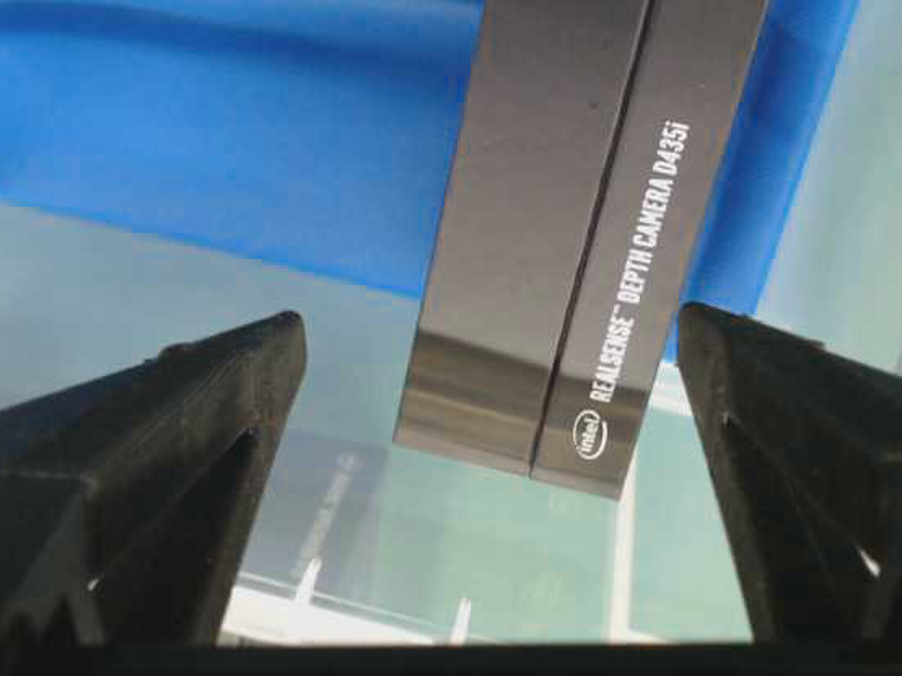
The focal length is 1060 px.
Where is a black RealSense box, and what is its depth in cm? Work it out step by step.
Location: (624, 7)
Endpoints: (461, 134), (707, 197)
Apparent span = √((707 - 461)² + (197 - 134)²) = 254 px
Real span ≈ 5.0 cm
Distance = focal length × real span / apparent span = 1060 × 5.0 / 254 = 20.9 cm
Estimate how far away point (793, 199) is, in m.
0.316
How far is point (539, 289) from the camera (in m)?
0.219
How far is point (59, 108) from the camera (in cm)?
31.0
